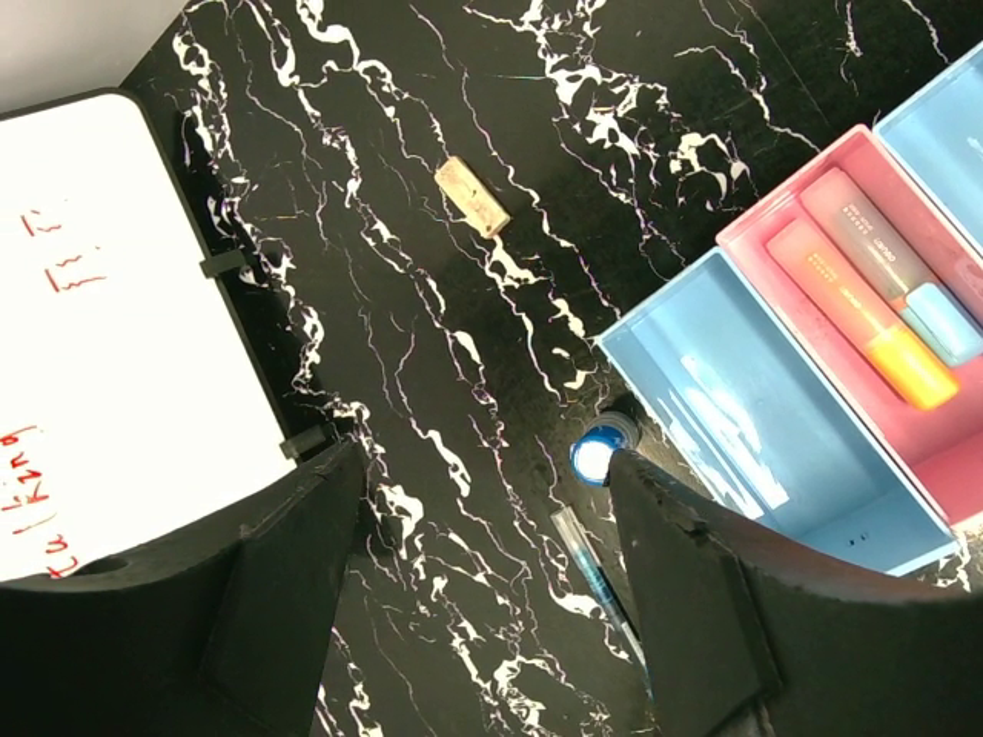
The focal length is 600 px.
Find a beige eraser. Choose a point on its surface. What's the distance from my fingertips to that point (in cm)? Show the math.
Where the fingertips would meet: at (486, 452), depth ≈ 14.9 cm
Beige eraser: at (458, 183), depth ≈ 38.2 cm
Ahead = object depth − fingertip depth = 38.2 − 14.9 = 23.3 cm
Right of the fingertips ≈ -2.1 cm
Down from the fingertips ≈ -14.1 cm
Distance = √(ahead² + right² + down²) = √(23.3² + (-2.1)² + (-14.1)²) = 27.3 cm
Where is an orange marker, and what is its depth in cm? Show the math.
Position in the image: (810, 260)
Edges: (783, 231), (943, 403)
Apparent size = √((943 − 783)² + (403 − 231)²) = 235 px
True size ≈ 11.7 cm
Depth = focal length × true size ÷ apparent size = 600 × 11.7 ÷ 235 = 29.9 cm
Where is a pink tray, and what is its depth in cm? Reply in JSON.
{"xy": [940, 441], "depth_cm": 31.5}
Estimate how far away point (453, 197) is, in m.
0.384
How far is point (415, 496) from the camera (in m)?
0.436
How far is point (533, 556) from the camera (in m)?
0.409
